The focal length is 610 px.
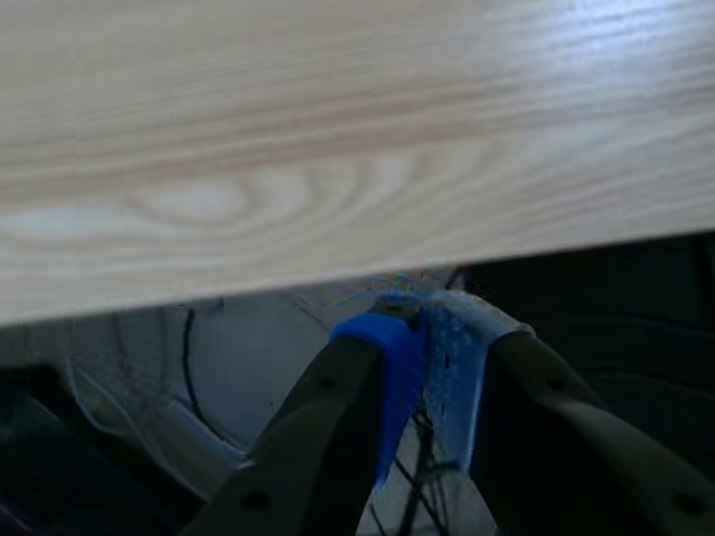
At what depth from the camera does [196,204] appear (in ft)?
0.632

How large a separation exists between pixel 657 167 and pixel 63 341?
0.973 metres

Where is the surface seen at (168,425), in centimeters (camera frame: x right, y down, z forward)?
(-29.2, 24.6, 93.7)

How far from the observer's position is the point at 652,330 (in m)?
0.395

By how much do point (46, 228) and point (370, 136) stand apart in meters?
0.108

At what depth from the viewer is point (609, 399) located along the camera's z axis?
1.297 feet

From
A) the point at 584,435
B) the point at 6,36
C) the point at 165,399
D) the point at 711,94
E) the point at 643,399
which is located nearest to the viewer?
the point at 584,435

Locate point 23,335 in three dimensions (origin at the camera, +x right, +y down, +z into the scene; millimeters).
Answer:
(-532, 108, 974)

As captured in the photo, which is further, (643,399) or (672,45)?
(643,399)

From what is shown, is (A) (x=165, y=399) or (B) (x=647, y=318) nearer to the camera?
(B) (x=647, y=318)

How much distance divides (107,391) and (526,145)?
3.003ft

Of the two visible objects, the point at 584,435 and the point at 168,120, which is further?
the point at 168,120

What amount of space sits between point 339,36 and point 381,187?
0.164 feet

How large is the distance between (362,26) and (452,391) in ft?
0.419

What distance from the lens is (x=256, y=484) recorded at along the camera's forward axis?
6.7 centimetres

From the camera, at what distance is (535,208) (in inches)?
7.17

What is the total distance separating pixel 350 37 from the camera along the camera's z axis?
0.193 metres

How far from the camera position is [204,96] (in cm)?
19.6

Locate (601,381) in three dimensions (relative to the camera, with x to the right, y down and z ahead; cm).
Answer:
(16.3, 7.6, 39.7)

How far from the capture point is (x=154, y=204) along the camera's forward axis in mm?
194

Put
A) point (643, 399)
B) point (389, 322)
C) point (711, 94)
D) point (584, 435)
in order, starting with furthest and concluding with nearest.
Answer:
point (643, 399) → point (711, 94) → point (389, 322) → point (584, 435)

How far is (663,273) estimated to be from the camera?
1.301 feet

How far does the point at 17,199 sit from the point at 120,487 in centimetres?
73.9
